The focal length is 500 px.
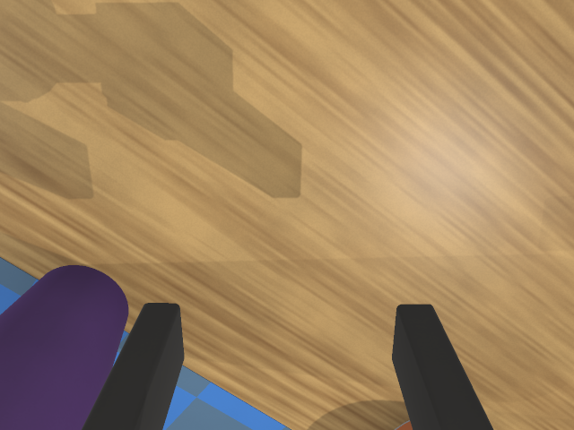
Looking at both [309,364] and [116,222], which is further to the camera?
[309,364]

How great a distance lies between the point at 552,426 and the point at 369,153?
207mm

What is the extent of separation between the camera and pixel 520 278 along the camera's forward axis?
258mm

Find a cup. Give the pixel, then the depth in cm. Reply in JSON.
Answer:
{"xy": [59, 348], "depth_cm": 19.4}

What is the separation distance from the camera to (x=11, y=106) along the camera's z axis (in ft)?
0.722

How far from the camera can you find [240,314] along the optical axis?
0.265 m

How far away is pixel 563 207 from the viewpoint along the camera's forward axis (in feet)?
0.793

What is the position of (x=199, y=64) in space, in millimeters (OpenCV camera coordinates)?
(-37, -64, 214)

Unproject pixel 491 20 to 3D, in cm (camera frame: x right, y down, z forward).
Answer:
(8.4, -8.0, 20.8)

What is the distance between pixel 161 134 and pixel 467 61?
0.448 feet

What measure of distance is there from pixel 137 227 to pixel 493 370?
20.8cm

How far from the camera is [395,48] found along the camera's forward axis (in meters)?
0.212

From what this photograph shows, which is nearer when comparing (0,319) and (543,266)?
(0,319)

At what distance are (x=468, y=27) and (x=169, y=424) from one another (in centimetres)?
26.2

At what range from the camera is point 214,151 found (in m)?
0.229

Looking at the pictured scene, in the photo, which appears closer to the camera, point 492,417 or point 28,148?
point 28,148

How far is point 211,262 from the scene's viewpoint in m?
0.252

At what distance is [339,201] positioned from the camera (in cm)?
24.0
